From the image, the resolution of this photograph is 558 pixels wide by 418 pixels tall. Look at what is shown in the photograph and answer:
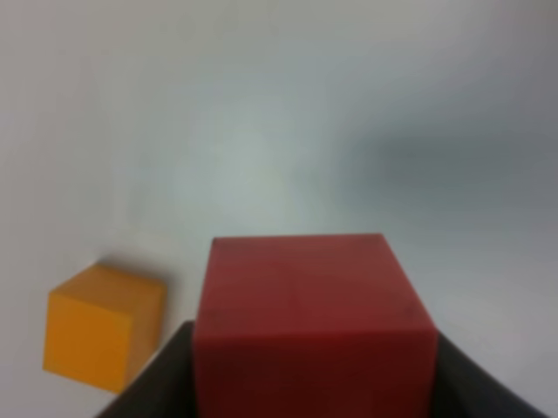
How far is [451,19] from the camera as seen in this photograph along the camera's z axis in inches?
8.93

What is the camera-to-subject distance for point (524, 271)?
0.243 metres

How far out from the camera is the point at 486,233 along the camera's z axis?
24.3 cm

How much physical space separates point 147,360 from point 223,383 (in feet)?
0.595

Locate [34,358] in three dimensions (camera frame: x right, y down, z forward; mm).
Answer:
(-138, 83, 300)

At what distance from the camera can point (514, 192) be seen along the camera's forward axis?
237 millimetres

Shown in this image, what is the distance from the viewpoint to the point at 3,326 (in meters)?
0.300

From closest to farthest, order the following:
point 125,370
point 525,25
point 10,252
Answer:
1. point 125,370
2. point 525,25
3. point 10,252

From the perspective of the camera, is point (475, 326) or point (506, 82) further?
point (506, 82)

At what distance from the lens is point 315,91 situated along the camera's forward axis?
0.243 meters

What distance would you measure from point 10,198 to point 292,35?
0.555 ft

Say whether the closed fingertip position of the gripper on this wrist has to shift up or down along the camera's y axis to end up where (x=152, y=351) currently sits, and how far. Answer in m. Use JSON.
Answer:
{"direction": "down", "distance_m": 0.043}

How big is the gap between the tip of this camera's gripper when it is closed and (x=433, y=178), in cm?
14.5

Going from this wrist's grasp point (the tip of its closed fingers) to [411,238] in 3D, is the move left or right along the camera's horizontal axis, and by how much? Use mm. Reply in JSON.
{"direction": "right", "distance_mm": 58}

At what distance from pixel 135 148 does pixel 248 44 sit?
0.246 ft

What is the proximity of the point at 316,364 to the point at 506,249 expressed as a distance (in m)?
0.167

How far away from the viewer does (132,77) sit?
0.256m

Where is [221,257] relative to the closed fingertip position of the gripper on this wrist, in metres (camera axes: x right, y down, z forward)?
(-0.018, -0.018, 0.014)

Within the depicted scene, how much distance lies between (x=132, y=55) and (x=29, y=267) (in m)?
0.128

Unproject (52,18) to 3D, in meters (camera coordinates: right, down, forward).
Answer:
(-0.109, -0.091, 0.256)

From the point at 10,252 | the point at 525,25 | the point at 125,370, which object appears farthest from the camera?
the point at 10,252

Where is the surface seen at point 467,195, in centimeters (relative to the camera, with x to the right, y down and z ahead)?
(8.4, -0.6, 24.0)

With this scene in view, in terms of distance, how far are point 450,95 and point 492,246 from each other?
71 mm

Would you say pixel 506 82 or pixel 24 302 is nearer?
pixel 506 82

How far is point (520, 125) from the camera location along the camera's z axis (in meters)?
0.231

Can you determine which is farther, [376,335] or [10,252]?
[10,252]

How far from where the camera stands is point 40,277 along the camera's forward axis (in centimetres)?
28.8
